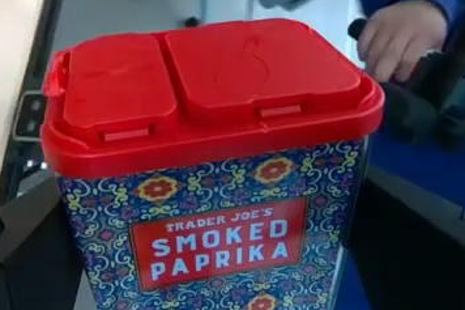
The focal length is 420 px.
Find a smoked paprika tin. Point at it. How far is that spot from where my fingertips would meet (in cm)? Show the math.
Where the fingertips would meet: pixel (212, 176), depth ≈ 11.0 cm
Smoked paprika tin: pixel (208, 164), depth ≈ 7.4 cm
Forward = object depth − fingertip depth = 7.4 − 11.0 = -3.6 cm
Right of the fingertips ≈ -0.4 cm
Down from the fingertips ≈ -0.8 cm
Total distance = √(forward² + right² + down²) = √((-3.6)² + (-0.4)² + (-0.8)²) = 3.7 cm
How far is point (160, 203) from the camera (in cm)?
7.8
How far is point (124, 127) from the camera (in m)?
0.07
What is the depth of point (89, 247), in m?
0.08
